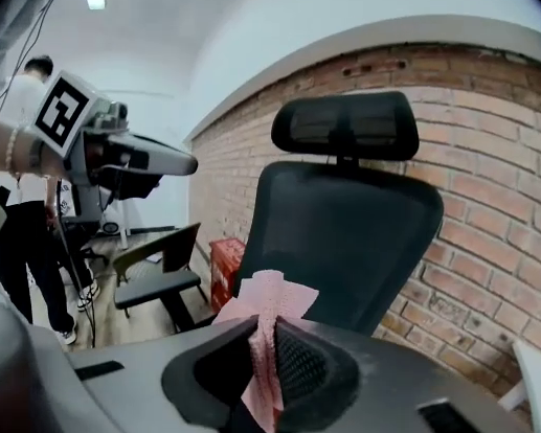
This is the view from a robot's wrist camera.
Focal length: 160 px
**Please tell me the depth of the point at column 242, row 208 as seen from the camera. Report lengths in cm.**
111.7 cm

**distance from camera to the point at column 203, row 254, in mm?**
1971 mm

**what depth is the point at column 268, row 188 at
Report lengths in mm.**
600 mm

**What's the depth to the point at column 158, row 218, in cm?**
240.6 cm

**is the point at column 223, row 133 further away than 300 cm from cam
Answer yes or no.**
no

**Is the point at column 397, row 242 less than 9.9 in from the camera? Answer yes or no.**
no

